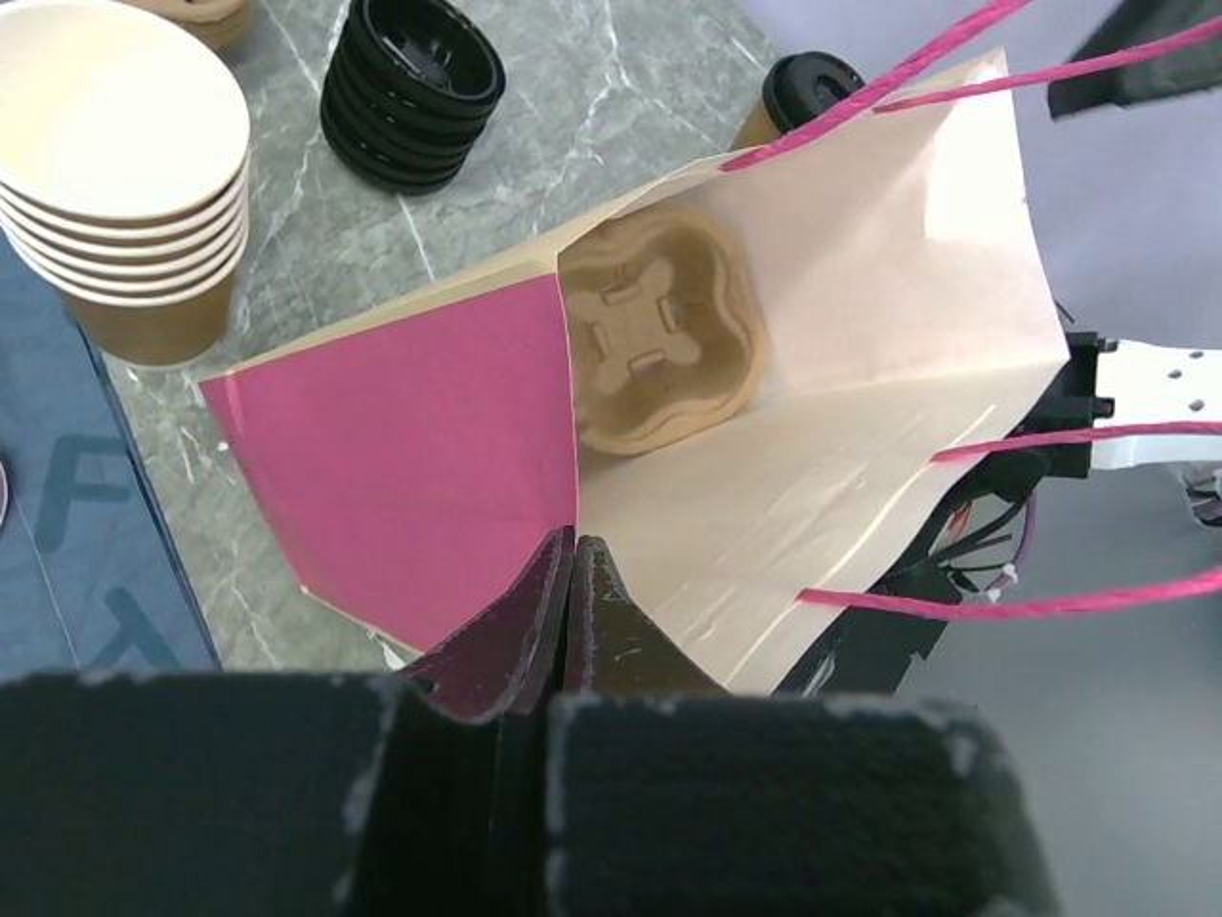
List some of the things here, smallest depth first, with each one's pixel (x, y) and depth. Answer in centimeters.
1. paper cup: [113, 111]; 25.4 cm
2. paper cup: [180, 234]; 26.6 cm
3. paper cup: [113, 262]; 26.7 cm
4. paper cup: [126, 283]; 28.1 cm
5. blue mat: [92, 575]; 33.5 cm
6. paper cup: [176, 329]; 33.6 cm
7. brown cardboard cup carrier: [669, 341]; 34.5 cm
8. black plastic lid: [371, 86]; 39.4 cm
9. black plastic lid: [405, 146]; 42.3 cm
10. black plastic lid: [346, 142]; 42.9 cm
11. black plastic lid: [430, 52]; 42.9 cm
12. black plastic lid: [797, 90]; 49.6 cm
13. paper cup: [758, 128]; 52.0 cm

